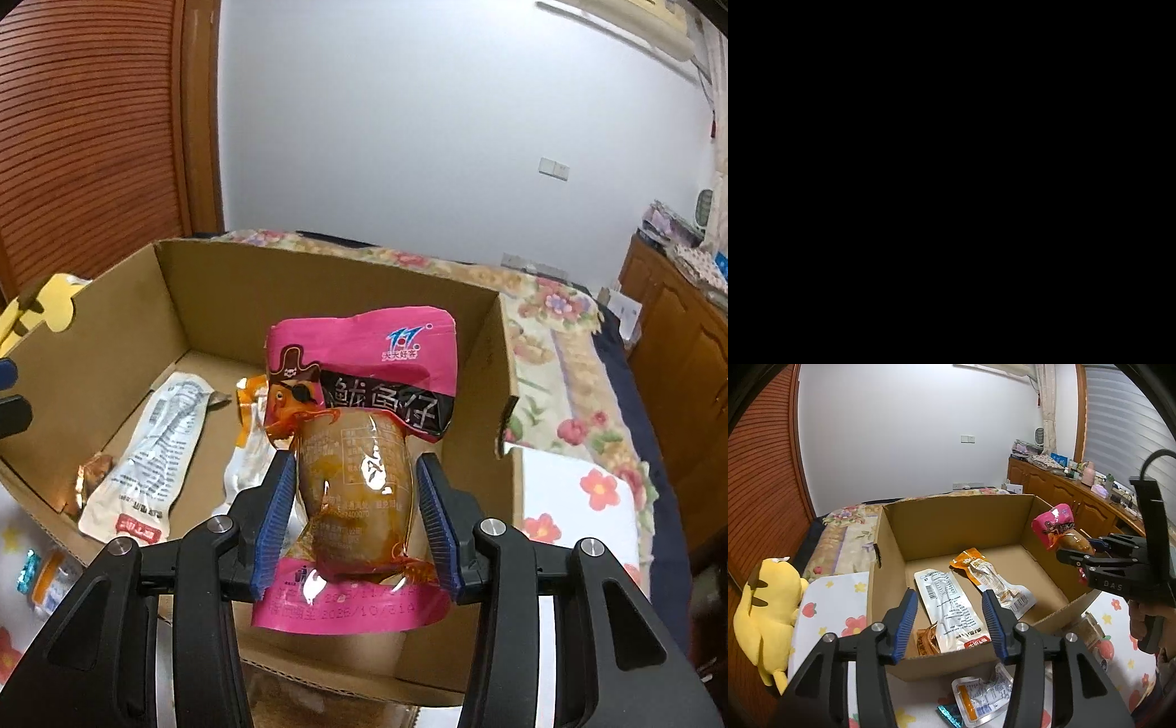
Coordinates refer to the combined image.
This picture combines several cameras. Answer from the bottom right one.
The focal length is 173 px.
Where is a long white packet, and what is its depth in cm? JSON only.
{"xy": [949, 611], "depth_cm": 23.4}
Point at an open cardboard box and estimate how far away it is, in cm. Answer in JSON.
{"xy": [952, 521], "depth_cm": 30.7}
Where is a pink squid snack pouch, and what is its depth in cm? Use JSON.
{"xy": [1056, 526], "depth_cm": 19.1}
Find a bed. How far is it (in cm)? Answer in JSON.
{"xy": [846, 532], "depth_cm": 84.7}
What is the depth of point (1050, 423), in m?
1.322
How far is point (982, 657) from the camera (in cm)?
13.5
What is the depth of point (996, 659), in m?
0.184
